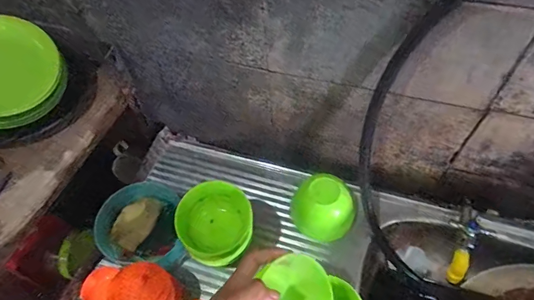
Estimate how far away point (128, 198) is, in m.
0.615
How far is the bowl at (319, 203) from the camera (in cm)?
65.0
